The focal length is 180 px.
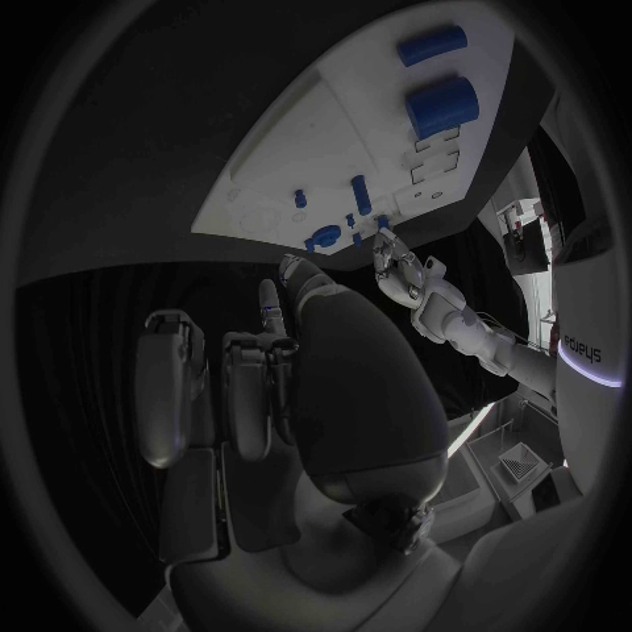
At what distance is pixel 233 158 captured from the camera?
0.131 meters

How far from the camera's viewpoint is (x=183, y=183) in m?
0.135

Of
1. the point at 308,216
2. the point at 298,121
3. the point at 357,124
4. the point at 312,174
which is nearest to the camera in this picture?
the point at 298,121

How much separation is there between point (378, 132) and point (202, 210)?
0.212m

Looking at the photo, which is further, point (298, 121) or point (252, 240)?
point (252, 240)

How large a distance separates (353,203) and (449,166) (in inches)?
6.12

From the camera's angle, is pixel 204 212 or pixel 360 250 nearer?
pixel 204 212

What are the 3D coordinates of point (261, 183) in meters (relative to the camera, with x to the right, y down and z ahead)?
(-0.051, -0.108, 0.157)

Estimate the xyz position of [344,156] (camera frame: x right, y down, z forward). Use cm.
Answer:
(3.3, -12.8, 14.8)

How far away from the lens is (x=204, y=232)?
220 mm

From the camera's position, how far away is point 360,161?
0.158m

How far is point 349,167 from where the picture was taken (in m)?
0.166

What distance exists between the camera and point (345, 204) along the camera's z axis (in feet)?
0.857

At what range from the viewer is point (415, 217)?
1.233 feet

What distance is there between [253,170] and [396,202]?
253 mm

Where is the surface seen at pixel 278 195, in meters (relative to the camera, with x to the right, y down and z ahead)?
(-0.038, -0.111, 0.184)

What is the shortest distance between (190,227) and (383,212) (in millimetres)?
333

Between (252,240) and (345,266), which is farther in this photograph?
(345,266)

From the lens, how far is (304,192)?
19.3 centimetres

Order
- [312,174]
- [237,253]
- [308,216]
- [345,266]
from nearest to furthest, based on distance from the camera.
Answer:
[312,174] → [308,216] → [237,253] → [345,266]

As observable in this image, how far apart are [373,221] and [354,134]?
228mm

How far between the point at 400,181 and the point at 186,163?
0.280 m

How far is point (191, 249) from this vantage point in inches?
9.90
